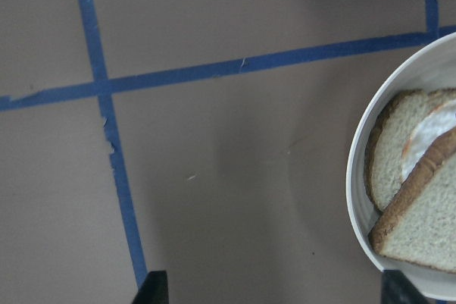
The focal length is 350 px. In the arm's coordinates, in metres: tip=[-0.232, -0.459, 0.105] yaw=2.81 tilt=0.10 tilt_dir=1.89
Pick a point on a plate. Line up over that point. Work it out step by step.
Plate: at (451, 61)
Going straight down, the gripper lands at: (251, 201)
Gap right in the picture ~ 0.143 m
Gap up in the picture ~ 0.103 m
Picture right, in the arm's axes = (cos(yaw), sin(yaw)) = (cos(2.81), sin(2.81)) = (-0.946, 0.326)
Picture up, in the arm's axes = (-sin(yaw), cos(yaw)) = (-0.326, -0.946)
Move = gap right * picture right + gap up * picture up = 0.143 * (-0.946, 0.326) + 0.103 * (-0.326, -0.946) = (-0.169, -0.051) m
Goal = tip + move = (-0.232, -0.459) + (-0.169, -0.051) = (-0.401, -0.510) m
Distance to move = sqrt((-0.169)**2 + (-0.051)**2) = 0.177 m
Lined up before the move (within 0.02 m)? 0.177 >= 0.02, so no
